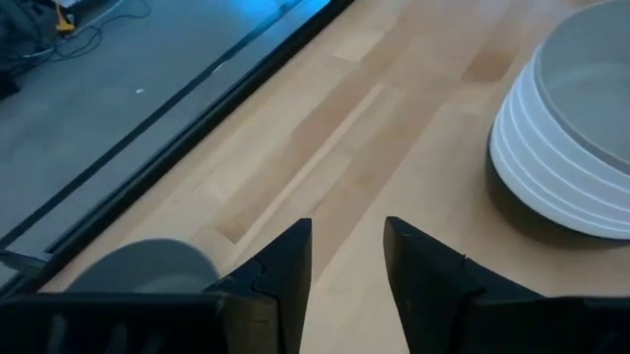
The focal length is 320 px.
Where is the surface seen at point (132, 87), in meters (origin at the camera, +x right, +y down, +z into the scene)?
(-1.040, -0.522, 1.773)

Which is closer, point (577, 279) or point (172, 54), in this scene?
point (577, 279)

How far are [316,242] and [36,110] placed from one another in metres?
2.246

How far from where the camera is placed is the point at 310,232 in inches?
3.84

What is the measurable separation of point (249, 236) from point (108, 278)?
0.132m

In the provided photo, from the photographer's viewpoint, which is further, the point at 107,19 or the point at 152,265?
the point at 107,19

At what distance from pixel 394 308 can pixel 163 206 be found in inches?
10.95

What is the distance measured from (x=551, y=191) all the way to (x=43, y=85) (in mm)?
2575

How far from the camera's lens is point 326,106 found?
1.415 ft

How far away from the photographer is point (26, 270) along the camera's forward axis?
0.326 m

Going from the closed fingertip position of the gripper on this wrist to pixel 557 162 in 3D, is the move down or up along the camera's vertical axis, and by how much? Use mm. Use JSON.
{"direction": "up", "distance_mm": 31}

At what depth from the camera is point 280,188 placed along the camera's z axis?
368 mm

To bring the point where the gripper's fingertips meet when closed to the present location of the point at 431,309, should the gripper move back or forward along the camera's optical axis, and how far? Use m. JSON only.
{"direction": "back", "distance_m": 0.040}

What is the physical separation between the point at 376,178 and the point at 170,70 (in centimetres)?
181.4

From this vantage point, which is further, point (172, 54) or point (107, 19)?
point (107, 19)

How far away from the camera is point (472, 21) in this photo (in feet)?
1.618

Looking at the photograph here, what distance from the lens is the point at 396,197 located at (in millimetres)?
344

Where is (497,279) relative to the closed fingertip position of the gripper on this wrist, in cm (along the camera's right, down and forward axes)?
(2.7, 0.2, -4.4)

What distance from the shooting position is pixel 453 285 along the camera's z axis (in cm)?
6.3

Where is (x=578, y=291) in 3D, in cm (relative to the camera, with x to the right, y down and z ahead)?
(22.5, 9.6, 27.2)

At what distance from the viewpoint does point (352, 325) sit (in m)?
0.280

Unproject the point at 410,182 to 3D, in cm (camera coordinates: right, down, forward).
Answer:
(10.3, 0.3, 35.0)

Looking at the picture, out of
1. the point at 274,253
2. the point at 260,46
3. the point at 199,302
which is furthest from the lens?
the point at 260,46

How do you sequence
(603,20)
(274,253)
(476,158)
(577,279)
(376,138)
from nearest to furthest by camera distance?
(274,253) < (603,20) < (577,279) < (476,158) < (376,138)

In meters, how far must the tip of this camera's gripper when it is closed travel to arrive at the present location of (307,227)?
0.017

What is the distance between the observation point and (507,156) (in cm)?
26.0

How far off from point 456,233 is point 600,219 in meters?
0.111
